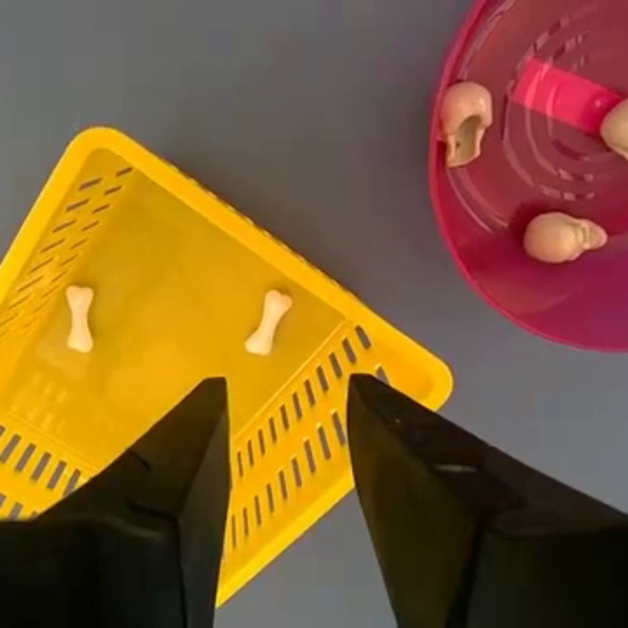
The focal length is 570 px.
**Question:** Looking at the gripper, is the yellow tray at <147, 278> off to its left or its right?
**Answer:** Left

**Question:** tcp to the yellow tray at <147, 278> along the approach axis, how far
**Answer:** 9.4 cm

